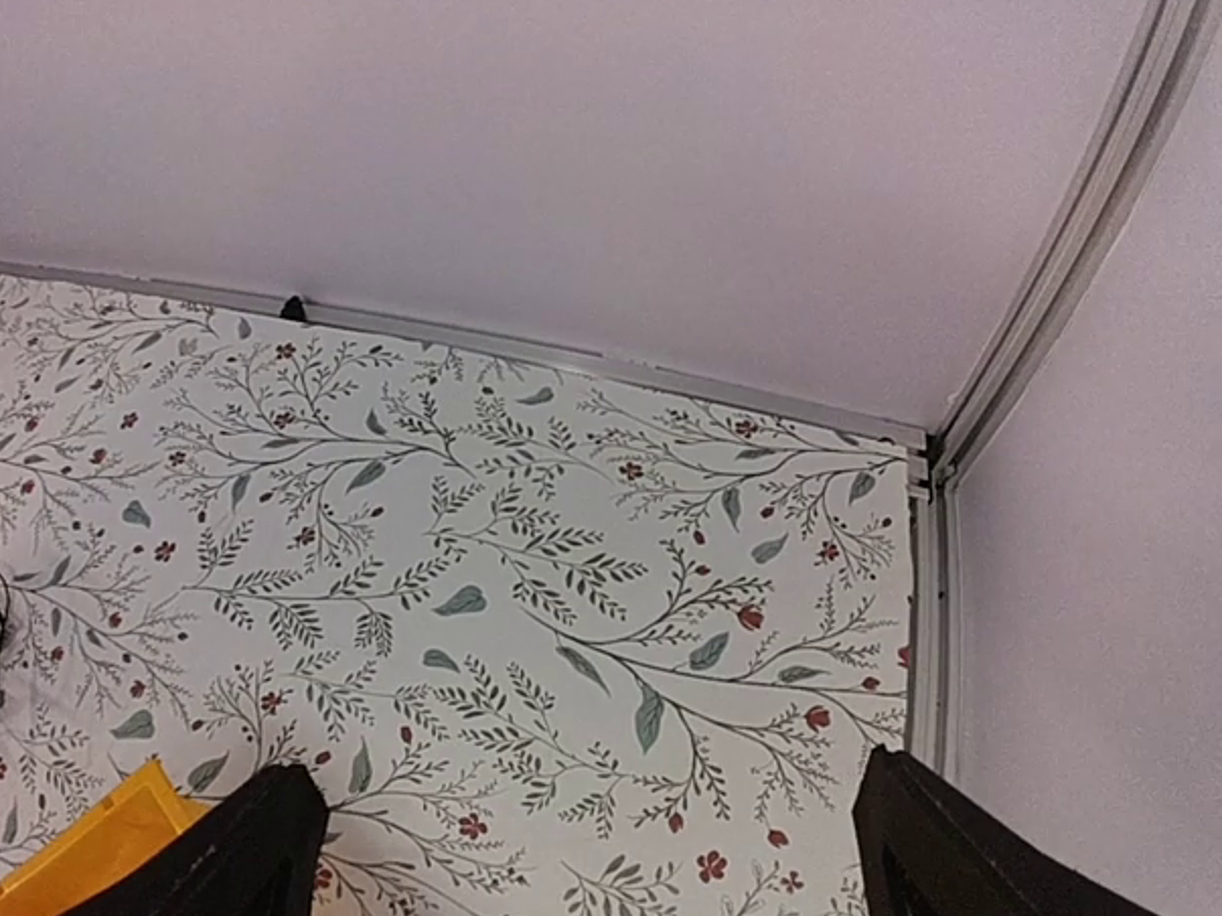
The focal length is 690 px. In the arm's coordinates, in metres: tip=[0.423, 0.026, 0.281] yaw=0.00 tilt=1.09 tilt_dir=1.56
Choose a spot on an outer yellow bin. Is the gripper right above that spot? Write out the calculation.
Outer yellow bin: pixel (142, 811)
Going straight down, the gripper lands at: (571, 876)
Gap right in the picture ~ -0.207 m
Gap up in the picture ~ 0.006 m
Picture right, in the arm's axes = (cos(yaw), sin(yaw)) = (cos(0.00), sin(0.00)) = (1.000, 0.000)
Picture up, in the arm's axes = (-sin(yaw), cos(yaw)) = (0.000, 1.000)
Move = gap right * picture right + gap up * picture up = -0.207 * (1.000, 0.000) + 0.006 * (0.000, 1.000) = (-0.207, 0.006) m
New position = tip + move = (0.423, 0.026) + (-0.207, 0.006) = (0.216, 0.032) m
Length of the move = sqrt((-0.207)**2 + 0.006**2) = 0.207 m
Lined up (within 0.02 m)? 0.207 >= 0.02, so no
